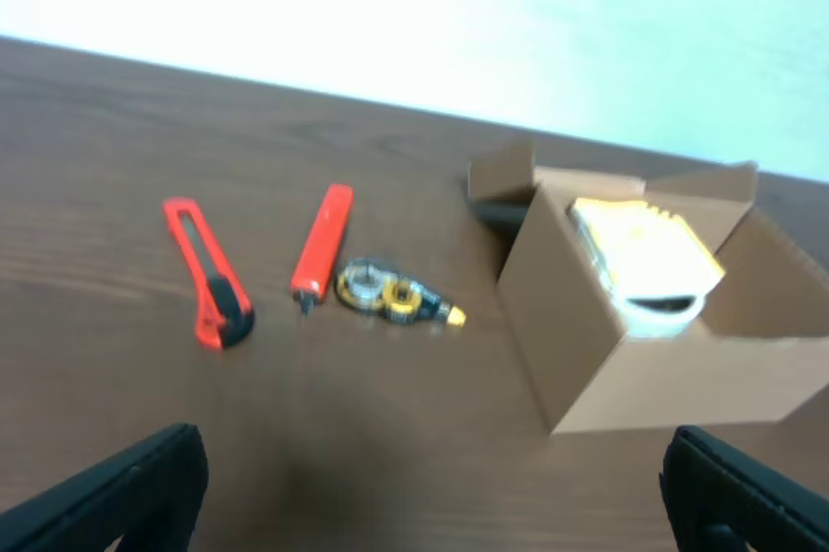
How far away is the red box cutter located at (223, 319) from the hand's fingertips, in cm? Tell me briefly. 24.6 centimetres away.
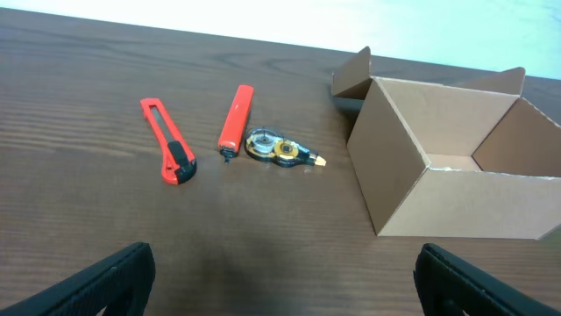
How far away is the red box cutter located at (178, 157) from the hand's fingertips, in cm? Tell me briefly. 22.6 centimetres away.
